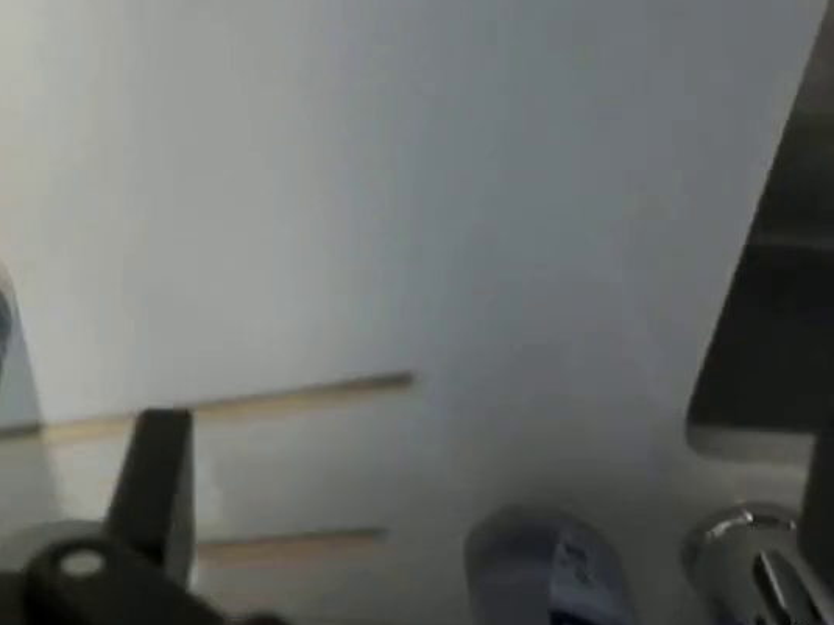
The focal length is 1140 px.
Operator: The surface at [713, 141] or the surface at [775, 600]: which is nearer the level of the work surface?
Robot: the surface at [713, 141]
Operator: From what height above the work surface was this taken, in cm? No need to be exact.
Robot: 31 centimeters
